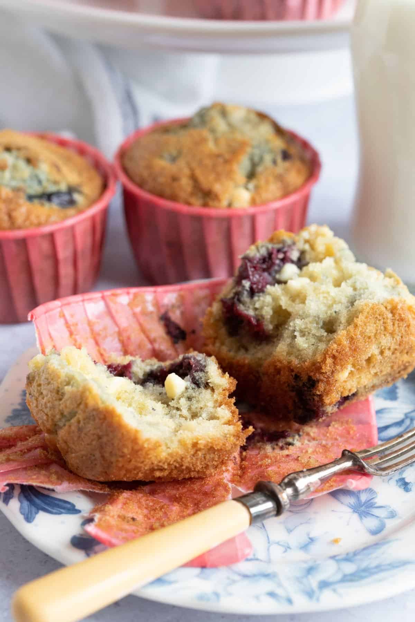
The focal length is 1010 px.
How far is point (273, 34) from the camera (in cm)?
34.5
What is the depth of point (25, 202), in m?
0.342
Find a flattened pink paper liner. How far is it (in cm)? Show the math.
Position in the image: (151, 338)
Opposite edges: (71, 296), (370, 478)
Size in the image = √((370 − 71)² + (478 − 296)²) = 350 px
Real size ≈ 10.3 cm
Depth = focal length × real size / size in the image = 1010 × 10.3 / 350 = 29.7 cm
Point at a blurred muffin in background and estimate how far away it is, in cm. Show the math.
Position in the image: (219, 159)
Opposite edges: (122, 159), (306, 159)
Size in the image = 306 − 122 = 184 px
Real size ≈ 6.8 cm
Depth = focal length × real size / size in the image = 1010 × 6.8 / 184 = 37.3 cm
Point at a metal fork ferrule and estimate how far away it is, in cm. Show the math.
Position in the image: (265, 501)
Opposite edges: (245, 506), (287, 496)
Size in the image = √((287 − 245)² + (506 − 496)²) = 43 px
Real size ≈ 1.0 cm
Depth = focal length × real size / size in the image = 1010 × 1.0 / 43 = 23.5 cm
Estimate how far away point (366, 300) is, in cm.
27.8
